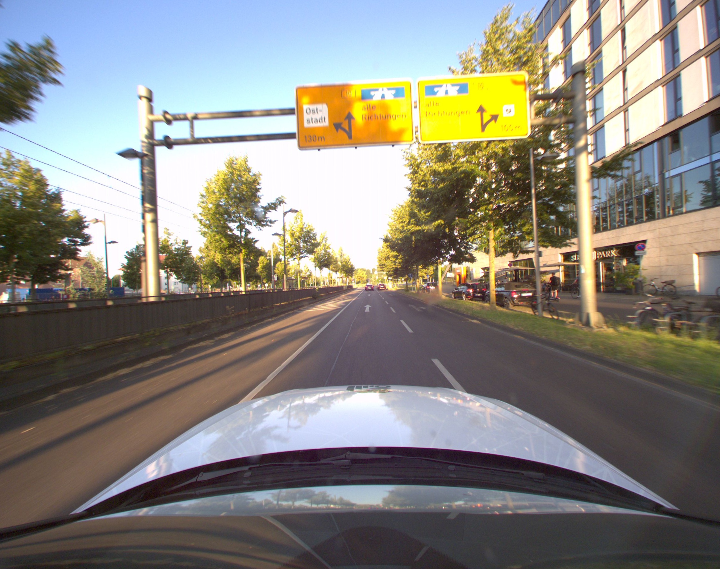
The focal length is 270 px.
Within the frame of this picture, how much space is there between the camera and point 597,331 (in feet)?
22.3

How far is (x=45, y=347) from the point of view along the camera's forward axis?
4.53 m

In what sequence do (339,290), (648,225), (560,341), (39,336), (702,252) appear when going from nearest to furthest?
(39,336) → (560,341) → (702,252) → (648,225) → (339,290)

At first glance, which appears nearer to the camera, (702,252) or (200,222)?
(200,222)

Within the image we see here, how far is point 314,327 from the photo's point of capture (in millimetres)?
10049

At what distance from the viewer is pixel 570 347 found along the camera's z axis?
589cm

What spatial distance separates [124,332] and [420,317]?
33.6 feet

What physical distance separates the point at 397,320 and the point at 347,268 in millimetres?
40968

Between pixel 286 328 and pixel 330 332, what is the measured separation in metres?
2.02

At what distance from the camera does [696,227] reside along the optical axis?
15.4 metres

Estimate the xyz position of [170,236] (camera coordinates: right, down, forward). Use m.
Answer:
(-16.88, -3.99, 23.37)

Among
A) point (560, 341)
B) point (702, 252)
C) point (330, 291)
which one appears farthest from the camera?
point (330, 291)

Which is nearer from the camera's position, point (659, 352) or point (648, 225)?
point (659, 352)

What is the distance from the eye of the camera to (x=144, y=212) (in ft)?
22.3

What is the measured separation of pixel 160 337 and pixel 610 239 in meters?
28.4

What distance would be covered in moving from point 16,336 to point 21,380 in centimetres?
68

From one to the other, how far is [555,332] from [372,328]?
536 cm

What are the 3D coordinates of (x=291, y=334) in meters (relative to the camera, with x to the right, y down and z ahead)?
(-2.36, 1.66, 8.69)

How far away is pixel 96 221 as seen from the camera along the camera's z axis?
712 inches

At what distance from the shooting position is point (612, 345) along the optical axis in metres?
5.61

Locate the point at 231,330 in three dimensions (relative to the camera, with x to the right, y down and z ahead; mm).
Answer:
(-4550, 1609, 9187)

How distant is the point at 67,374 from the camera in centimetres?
439

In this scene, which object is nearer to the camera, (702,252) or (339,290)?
(702,252)
